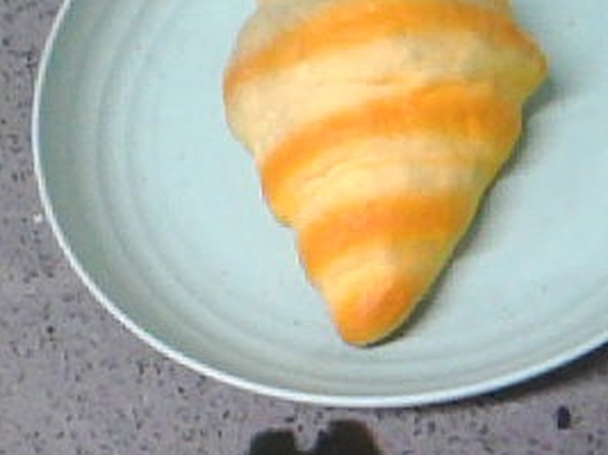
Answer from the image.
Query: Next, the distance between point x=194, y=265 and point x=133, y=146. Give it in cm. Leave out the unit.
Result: 4.5
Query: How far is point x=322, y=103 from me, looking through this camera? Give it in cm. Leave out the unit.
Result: 27.3
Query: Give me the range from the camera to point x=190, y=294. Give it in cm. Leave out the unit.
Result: 29.8
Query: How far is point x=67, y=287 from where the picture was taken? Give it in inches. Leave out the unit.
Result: 12.4
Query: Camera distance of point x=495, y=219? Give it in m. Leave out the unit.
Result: 0.292
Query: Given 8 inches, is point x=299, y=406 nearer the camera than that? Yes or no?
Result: no
